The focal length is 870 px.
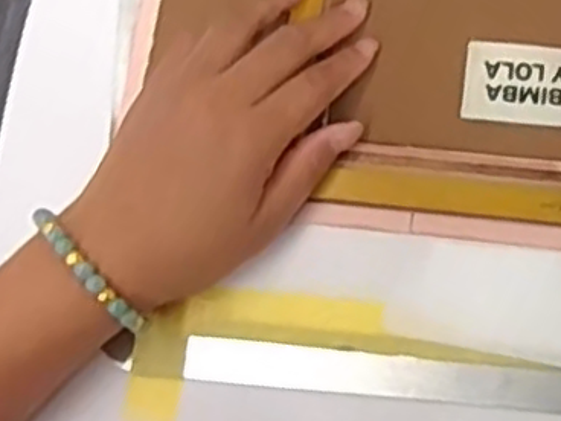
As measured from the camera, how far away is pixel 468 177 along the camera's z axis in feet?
1.312

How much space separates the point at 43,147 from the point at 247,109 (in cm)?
13.8

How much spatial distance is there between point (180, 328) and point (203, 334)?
0.011 m

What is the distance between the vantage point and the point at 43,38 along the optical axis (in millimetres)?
478

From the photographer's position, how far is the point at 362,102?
419mm

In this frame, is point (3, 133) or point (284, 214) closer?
point (284, 214)

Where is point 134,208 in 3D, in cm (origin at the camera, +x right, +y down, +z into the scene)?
(-5.7, -0.1, 38.5)

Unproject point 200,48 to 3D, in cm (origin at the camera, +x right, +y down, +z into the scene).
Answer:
(-3.2, -7.1, 40.1)

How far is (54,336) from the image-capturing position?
0.387 meters

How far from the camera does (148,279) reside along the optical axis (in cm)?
38.8

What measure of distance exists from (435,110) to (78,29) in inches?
7.75

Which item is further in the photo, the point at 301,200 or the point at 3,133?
the point at 3,133

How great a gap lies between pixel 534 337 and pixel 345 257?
0.095 m

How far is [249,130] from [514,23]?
0.141 meters

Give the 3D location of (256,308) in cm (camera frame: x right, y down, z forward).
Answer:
(-0.9, 4.5, 41.1)

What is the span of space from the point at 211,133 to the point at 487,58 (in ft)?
0.444

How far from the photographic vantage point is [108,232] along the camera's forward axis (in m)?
0.388

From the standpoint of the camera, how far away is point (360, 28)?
0.425 metres

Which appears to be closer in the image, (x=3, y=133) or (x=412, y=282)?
(x=412, y=282)

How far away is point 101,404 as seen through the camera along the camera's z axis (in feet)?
1.385

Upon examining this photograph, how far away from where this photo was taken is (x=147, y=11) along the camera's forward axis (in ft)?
1.500
